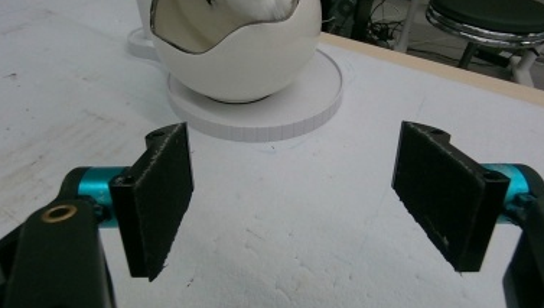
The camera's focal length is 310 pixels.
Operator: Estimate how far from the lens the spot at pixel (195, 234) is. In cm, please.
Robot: Close to 19 centimeters.
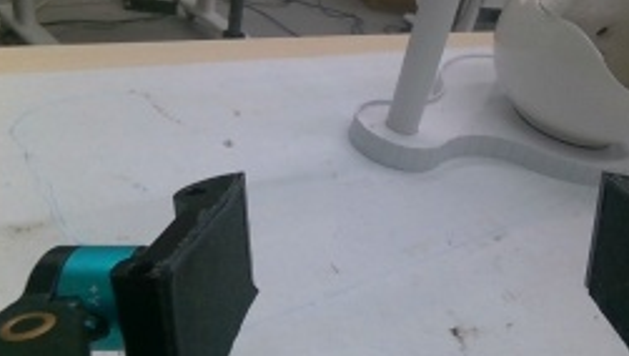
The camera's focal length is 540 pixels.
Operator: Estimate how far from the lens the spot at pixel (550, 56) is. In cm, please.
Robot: Close to 31 centimeters.
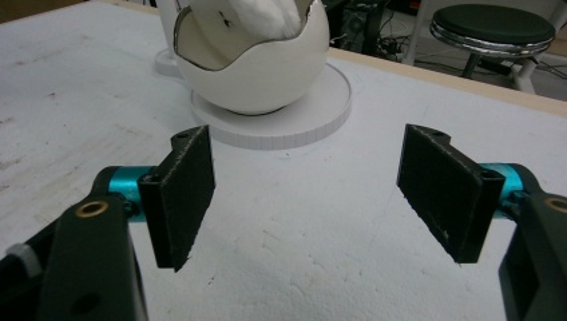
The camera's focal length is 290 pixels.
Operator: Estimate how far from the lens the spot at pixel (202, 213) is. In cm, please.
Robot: Close to 10 centimeters.
